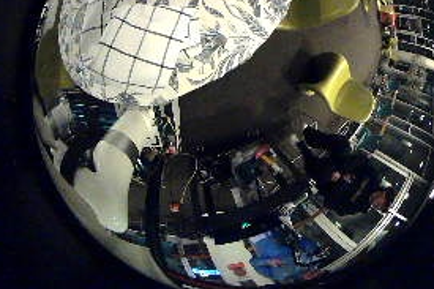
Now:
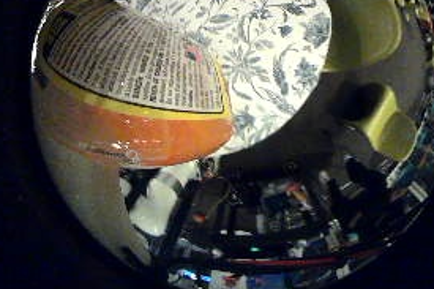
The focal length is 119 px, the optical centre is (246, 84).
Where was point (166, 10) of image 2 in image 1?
out of view
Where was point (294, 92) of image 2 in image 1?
[266, 16]
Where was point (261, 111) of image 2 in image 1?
[233, 31]
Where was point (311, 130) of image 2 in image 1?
[270, 95]
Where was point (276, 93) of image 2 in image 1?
[249, 14]
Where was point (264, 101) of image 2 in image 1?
[236, 20]
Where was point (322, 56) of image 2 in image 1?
out of view
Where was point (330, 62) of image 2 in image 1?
[291, 20]
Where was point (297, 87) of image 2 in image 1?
[269, 12]
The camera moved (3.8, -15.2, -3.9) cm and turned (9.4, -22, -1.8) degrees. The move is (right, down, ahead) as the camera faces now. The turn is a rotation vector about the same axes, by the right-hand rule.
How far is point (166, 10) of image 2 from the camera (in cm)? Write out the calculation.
Match in image 1: out of view, so can't triangulate
Depth by eye ≈ 28.9 cm
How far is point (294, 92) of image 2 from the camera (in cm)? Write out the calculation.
Match in image 1: (266, 16)
Lens distortion: too large to triangulate
Depth by eye ≈ 30.7 cm
